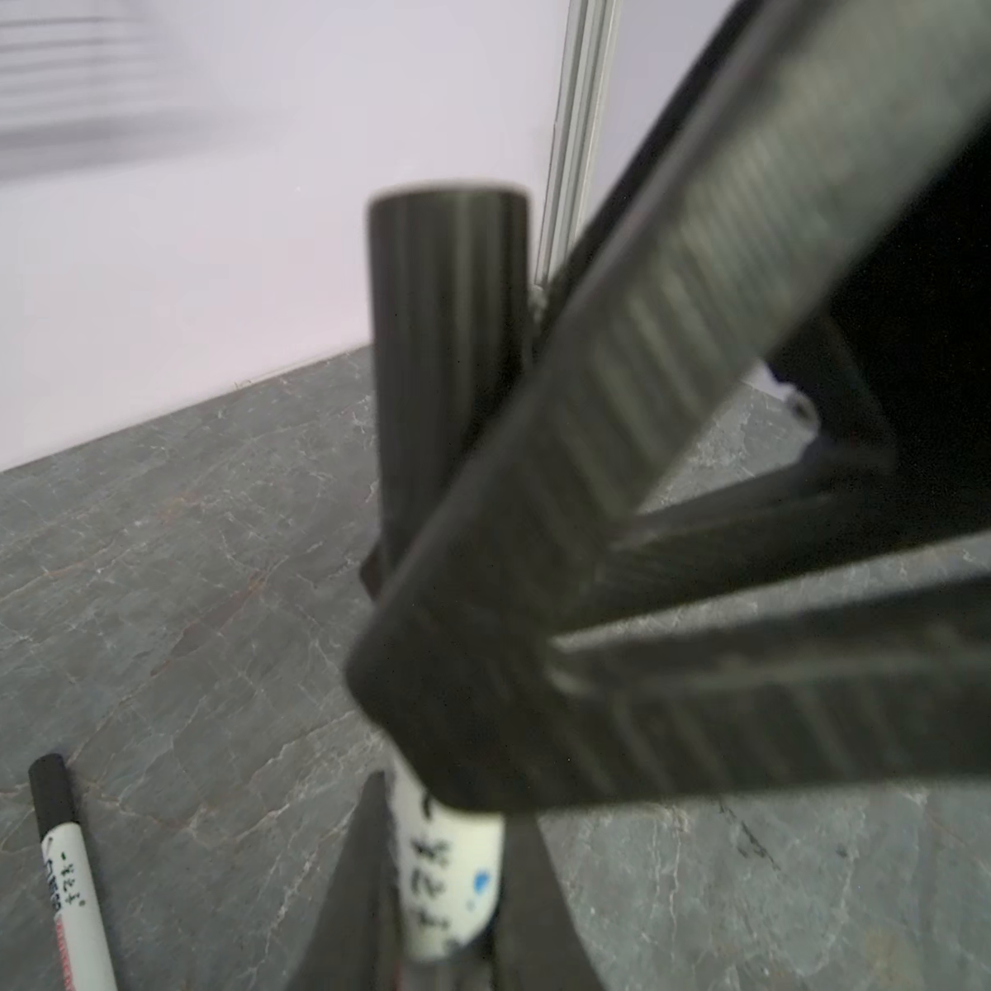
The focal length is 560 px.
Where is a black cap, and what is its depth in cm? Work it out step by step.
Location: (49, 772)
Endpoints: (43, 756), (58, 825)
Size in pixels = √((58 - 43)² + (825 - 756)²) = 71 px
Real size ≈ 3.0 cm
Depth = focal length · real size / size in pixels = 560 · 3.0 / 71 = 23.7 cm
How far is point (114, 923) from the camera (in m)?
0.21
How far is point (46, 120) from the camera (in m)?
0.36
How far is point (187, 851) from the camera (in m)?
0.23
